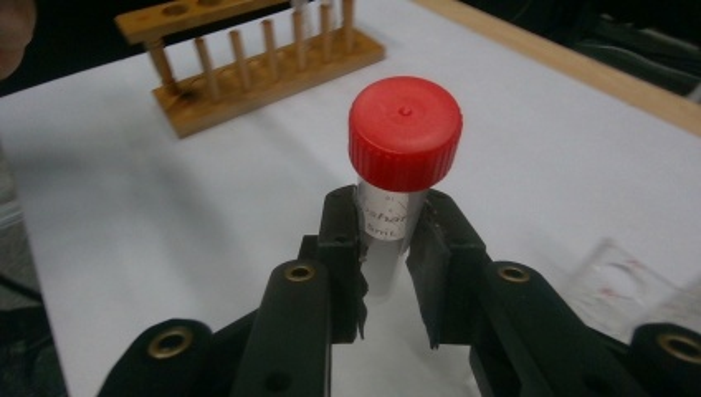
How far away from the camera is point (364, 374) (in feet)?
0.653

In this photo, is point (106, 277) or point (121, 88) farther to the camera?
point (121, 88)

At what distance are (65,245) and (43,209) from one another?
0.148 ft

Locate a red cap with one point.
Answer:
(405, 134)

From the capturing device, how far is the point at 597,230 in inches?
10.31

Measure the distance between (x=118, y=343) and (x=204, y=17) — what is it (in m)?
0.251

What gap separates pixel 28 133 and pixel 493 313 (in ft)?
1.369

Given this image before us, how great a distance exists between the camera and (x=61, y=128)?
32.9 centimetres

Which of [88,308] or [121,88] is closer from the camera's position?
[88,308]

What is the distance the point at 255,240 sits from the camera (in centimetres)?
25.5

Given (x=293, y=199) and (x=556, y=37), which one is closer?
(x=293, y=199)

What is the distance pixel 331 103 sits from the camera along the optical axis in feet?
1.172

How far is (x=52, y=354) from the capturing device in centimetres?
27.5

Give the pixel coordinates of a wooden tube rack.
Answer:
[257, 68]

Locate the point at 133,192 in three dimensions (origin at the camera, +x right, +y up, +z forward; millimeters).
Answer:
(-170, 4, 281)

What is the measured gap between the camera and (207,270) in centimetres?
23.9

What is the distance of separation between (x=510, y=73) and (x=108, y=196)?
40.6cm

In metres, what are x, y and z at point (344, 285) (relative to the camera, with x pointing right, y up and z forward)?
(-0.001, -0.019, 0.076)

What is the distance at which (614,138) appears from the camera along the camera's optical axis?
0.326 meters
